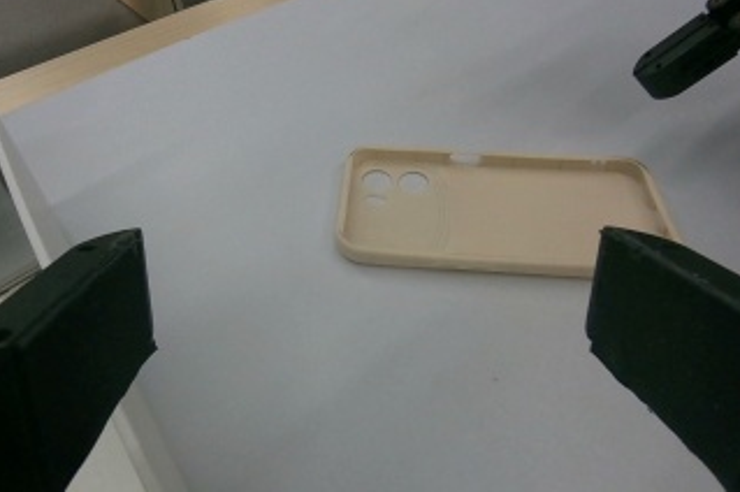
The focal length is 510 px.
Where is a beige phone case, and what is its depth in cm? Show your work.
Position in the image: (446, 210)
Edge pixels: (340, 207), (669, 220)
Span in the image = √((669 − 340)² + (220 − 207)²) = 329 px
Real span ≈ 17.4 cm
Depth = focal length × real span / span in the image = 510 × 17.4 / 329 = 27.0 cm
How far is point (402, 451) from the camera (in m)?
0.194
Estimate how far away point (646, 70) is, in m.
0.269
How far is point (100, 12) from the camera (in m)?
2.016
